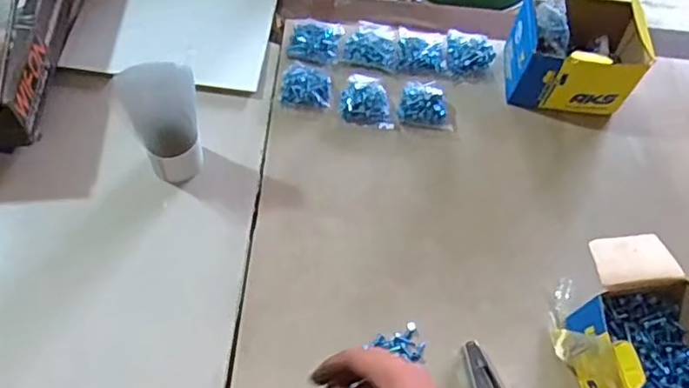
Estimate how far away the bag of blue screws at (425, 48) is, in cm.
82.2
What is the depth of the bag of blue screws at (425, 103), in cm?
77.6
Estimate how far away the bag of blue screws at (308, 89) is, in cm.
78.5
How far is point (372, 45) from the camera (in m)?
0.808
